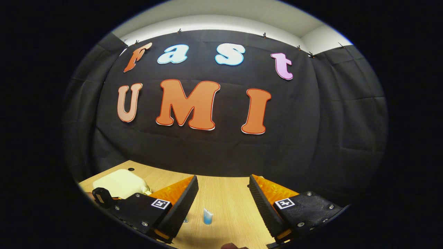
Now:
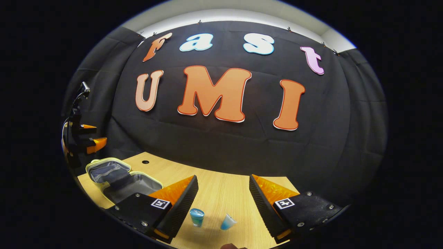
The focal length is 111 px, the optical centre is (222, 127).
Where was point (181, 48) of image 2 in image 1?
[159, 60]
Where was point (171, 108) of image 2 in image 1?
[150, 119]
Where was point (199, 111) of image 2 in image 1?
[175, 121]
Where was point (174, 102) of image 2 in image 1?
[152, 114]
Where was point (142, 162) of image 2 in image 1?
[128, 169]
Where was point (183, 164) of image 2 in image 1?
[165, 169]
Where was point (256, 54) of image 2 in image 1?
[226, 65]
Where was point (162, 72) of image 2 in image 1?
[141, 85]
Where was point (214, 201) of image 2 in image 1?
[196, 201]
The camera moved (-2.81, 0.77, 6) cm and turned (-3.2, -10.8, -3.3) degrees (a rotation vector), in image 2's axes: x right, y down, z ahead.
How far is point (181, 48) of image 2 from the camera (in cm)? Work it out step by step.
In image 1: (159, 60)
Lens distortion: too large to triangulate
Depth ≈ 43.2 cm
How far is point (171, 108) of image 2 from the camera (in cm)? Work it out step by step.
In image 1: (150, 119)
Lens distortion: too large to triangulate
Depth ≈ 50.0 cm
